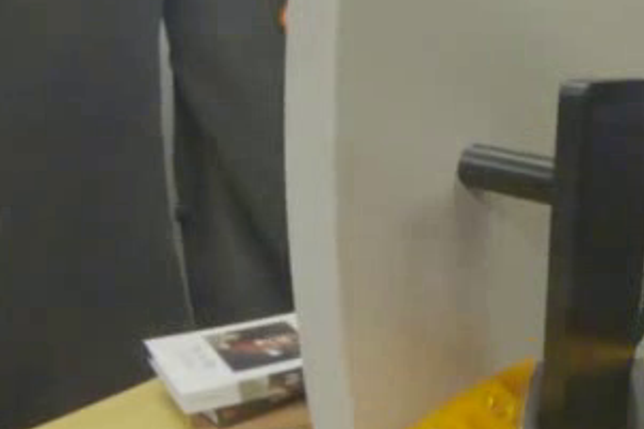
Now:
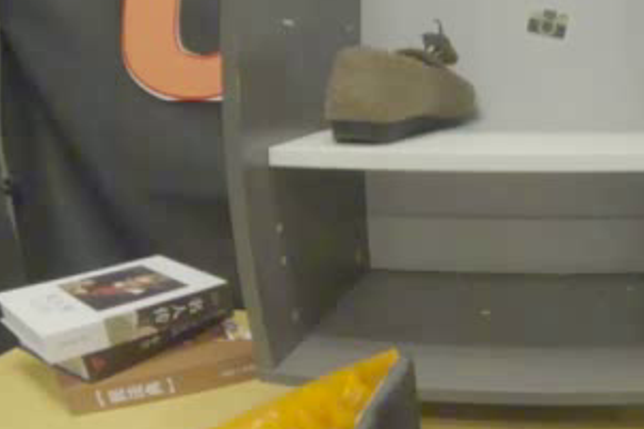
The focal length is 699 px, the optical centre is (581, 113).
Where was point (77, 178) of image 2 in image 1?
[241, 218]
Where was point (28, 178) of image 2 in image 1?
[197, 210]
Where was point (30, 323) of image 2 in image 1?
[173, 375]
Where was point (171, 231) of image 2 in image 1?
hidden
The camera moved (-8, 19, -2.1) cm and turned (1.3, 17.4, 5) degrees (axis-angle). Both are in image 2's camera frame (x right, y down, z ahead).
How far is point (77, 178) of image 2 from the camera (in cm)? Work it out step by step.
Match in image 1: (241, 218)
Lens distortion: too large to triangulate
Depth ≈ 93.8 cm
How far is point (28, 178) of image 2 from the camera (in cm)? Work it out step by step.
Match in image 1: (197, 210)
Lens distortion: too large to triangulate
Depth ≈ 93.4 cm
